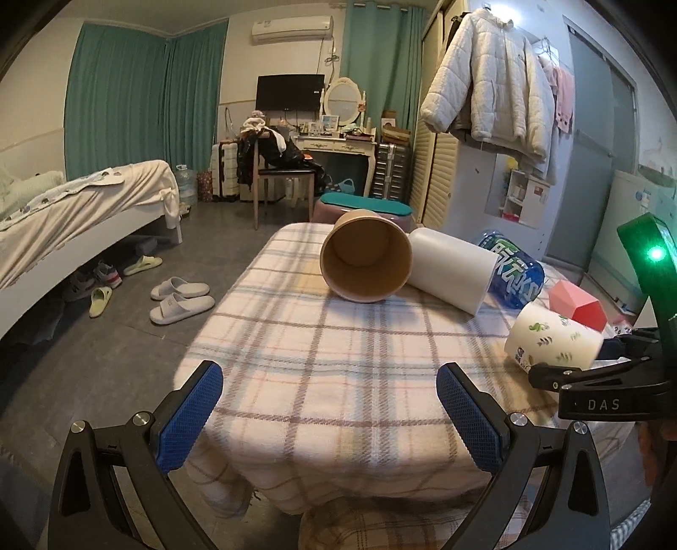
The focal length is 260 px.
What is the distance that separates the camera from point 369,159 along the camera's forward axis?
212.7cm

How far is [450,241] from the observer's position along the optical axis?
0.253m

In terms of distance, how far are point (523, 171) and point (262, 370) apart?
150.3cm

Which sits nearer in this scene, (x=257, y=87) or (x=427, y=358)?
(x=427, y=358)

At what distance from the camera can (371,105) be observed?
2154 mm

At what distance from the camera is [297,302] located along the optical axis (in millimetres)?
254

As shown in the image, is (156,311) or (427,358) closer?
(427,358)

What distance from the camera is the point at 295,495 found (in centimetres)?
16.7

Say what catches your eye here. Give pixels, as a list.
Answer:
- unmade bed (85, 203)

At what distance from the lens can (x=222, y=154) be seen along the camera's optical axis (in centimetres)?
228.8

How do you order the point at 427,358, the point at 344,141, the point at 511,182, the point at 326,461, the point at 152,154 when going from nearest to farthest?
the point at 326,461
the point at 427,358
the point at 511,182
the point at 344,141
the point at 152,154

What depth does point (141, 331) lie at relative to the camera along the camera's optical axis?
33.87 inches

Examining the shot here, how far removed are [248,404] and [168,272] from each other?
1.400 m

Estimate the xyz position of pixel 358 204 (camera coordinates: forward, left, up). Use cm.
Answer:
(80.8, -9.7, 27.4)

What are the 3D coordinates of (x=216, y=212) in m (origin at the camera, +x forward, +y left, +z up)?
(2.252, 1.077, 0.741)

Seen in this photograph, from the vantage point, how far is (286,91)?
2.165 metres

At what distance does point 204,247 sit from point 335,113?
1.874 m

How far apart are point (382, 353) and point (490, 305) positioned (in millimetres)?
175
